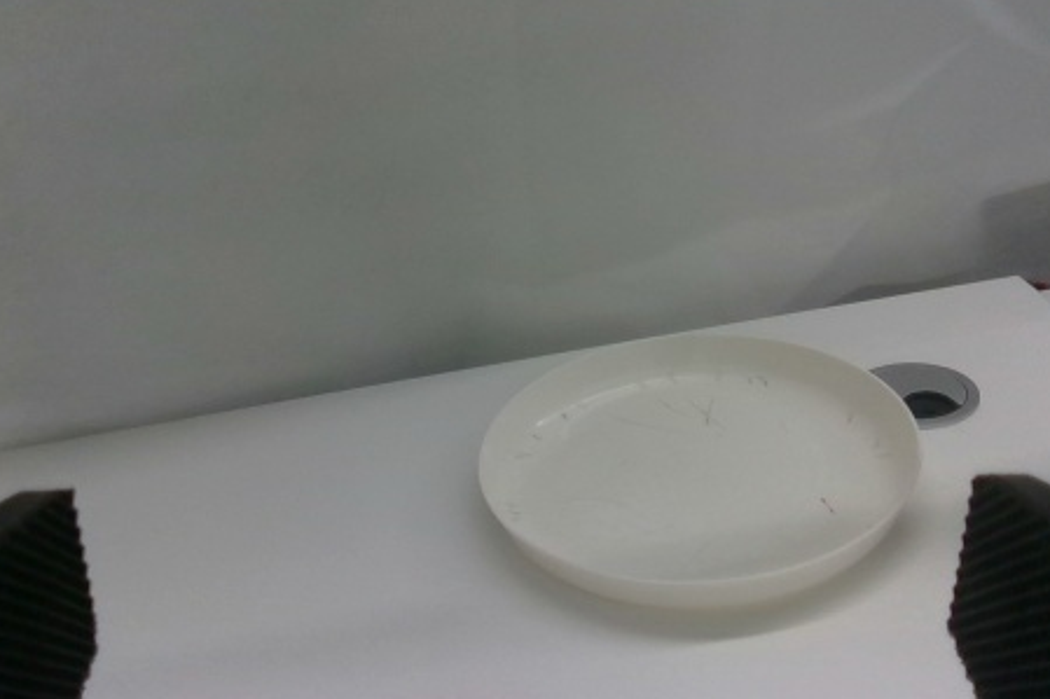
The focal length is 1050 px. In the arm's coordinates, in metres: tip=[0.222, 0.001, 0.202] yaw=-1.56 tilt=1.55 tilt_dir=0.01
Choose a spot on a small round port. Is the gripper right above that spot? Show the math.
Small round port: at (931, 393)
Going straight down, the gripper lands: below the picture
Offset right in the picture ~ 0.174 m
Offset up in the picture ~ 0.336 m
Picture right, in the arm's axes = (cos(yaw), sin(yaw)) = (cos(-1.56), sin(-1.56)) = (0.011, -1.000)
Picture up, in the arm's axes = (-sin(yaw), cos(yaw)) = (1.000, 0.011)
Move = offset right * picture right + offset up * picture up = 0.174 * (0.011, -1.000) + 0.336 * (1.000, 0.011) = (0.338, -0.170) m
Target = tip + move = (0.222, 0.001) + (0.338, -0.170) = (0.560, -0.169) m
Distance to move = sqrt(0.338**2 + (-0.170)**2) = 0.378 m
Lined up (within 0.02 m)? 0.378 >= 0.02, so no
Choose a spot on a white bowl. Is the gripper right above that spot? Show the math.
White bowl: at (698, 459)
Going straight down, the gripper lands: below the picture
Offset right in the picture ~ 0.061 m
Offset up in the picture ~ 0.302 m
Picture right, in the arm's axes = (cos(yaw), sin(yaw)) = (cos(-1.56), sin(-1.56)) = (0.011, -1.000)
Picture up, in the arm's axes = (-sin(yaw), cos(yaw)) = (1.000, 0.011)
Move = offset right * picture right + offset up * picture up = 0.061 * (0.011, -1.000) + 0.302 * (1.000, 0.011) = (0.303, -0.058) m
Target = tip + move = (0.222, 0.001) + (0.303, -0.058) = (0.525, -0.057) m
Distance to move = sqrt(0.303**2 + (-0.058)**2) = 0.309 m
Lined up (within 0.02 m)? 0.309 >= 0.02, so no
